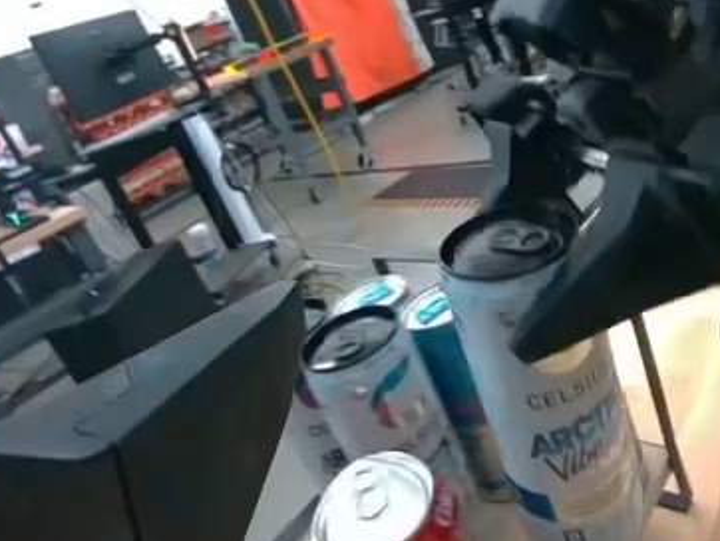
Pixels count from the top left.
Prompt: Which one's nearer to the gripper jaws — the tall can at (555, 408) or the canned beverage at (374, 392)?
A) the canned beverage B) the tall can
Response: B) the tall can

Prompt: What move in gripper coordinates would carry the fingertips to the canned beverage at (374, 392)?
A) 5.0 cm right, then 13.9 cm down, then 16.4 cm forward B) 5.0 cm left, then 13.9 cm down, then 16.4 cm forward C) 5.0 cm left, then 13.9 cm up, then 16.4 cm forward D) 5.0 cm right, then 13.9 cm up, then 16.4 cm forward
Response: B) 5.0 cm left, then 13.9 cm down, then 16.4 cm forward

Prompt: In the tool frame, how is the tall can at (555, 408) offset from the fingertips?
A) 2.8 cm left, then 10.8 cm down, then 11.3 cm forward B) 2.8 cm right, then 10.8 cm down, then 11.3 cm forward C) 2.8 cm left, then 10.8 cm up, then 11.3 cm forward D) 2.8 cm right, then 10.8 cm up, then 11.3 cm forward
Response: B) 2.8 cm right, then 10.8 cm down, then 11.3 cm forward

